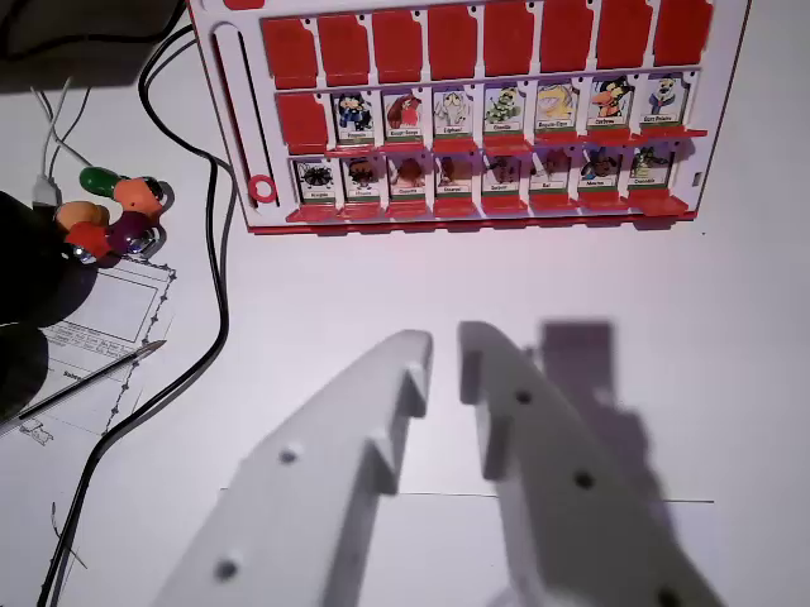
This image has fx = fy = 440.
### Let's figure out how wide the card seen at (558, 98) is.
2.4 cm

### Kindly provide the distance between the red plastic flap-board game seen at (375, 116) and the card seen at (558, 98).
11.2 cm

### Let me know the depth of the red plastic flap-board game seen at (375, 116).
27.5 cm

